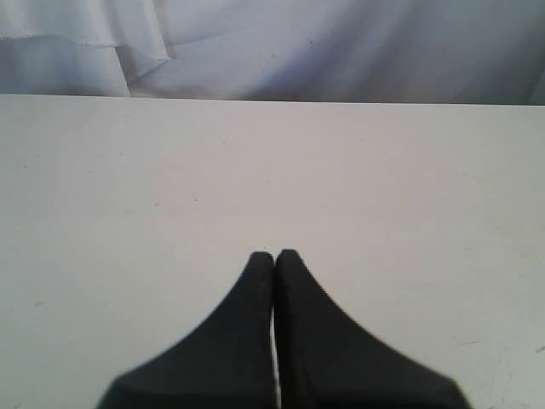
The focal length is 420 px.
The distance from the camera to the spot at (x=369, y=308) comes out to 34 centimetres.
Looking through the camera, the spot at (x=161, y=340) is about 31 centimetres away.
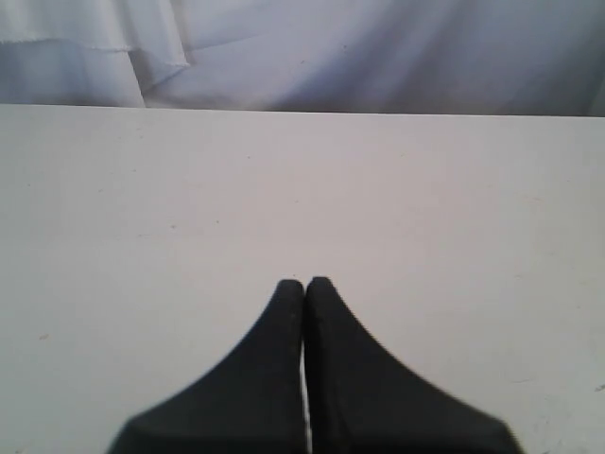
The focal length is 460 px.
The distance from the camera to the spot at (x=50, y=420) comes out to 29 centimetres.
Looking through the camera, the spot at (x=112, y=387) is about 31 centimetres away.
